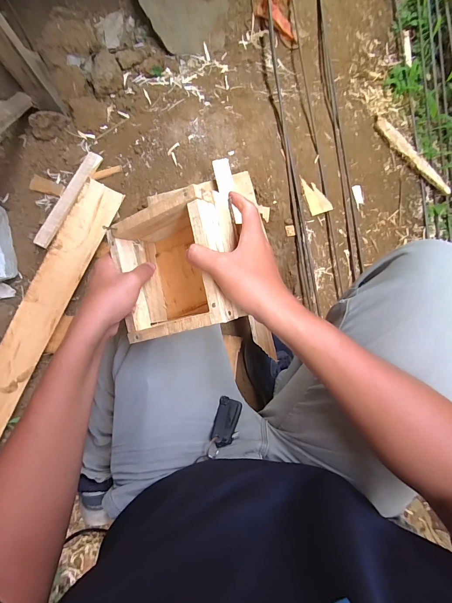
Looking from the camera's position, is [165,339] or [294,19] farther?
[294,19]

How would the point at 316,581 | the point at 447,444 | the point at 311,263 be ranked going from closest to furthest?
the point at 316,581 < the point at 447,444 < the point at 311,263

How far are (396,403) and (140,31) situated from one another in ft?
3.704

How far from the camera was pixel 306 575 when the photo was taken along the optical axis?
0.184 m

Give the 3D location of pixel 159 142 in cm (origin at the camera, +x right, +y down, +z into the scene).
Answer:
(-16.9, -40.1, 75.9)

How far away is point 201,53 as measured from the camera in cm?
83.9

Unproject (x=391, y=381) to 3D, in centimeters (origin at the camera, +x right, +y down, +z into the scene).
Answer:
(15.7, 7.6, 28.6)

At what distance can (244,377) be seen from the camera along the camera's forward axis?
0.693 metres

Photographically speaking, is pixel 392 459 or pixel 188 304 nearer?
pixel 392 459

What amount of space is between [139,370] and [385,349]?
319 millimetres

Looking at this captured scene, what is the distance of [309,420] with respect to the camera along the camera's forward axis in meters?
0.410

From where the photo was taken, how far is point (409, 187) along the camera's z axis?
0.863 m

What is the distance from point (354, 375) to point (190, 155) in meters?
0.652

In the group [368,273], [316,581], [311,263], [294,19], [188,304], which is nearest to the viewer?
[316,581]

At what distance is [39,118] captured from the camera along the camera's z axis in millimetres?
766

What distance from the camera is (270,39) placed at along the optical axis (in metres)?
0.844

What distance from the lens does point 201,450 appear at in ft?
1.372

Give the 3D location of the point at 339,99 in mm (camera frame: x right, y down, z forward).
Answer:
(340, -604, 902)

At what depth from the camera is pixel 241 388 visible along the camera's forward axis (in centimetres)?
69.0

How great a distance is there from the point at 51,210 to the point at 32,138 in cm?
22.1

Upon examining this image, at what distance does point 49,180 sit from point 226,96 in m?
0.528

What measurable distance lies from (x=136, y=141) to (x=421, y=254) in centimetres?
73.8

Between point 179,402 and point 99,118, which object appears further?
point 99,118
